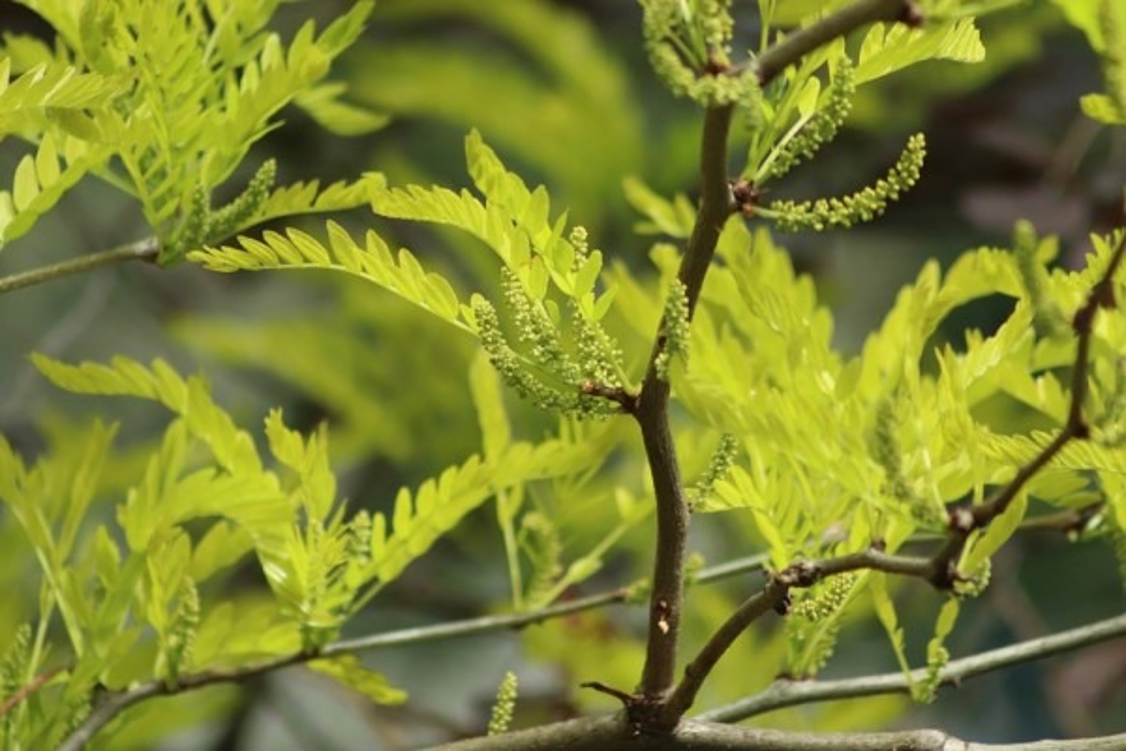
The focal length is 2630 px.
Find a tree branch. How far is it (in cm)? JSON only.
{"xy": [657, 421], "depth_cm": 80.9}
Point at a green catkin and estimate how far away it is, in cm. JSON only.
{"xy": [854, 201], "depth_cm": 79.2}
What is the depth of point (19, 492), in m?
1.040
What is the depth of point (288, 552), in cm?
99.4
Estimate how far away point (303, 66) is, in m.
0.931
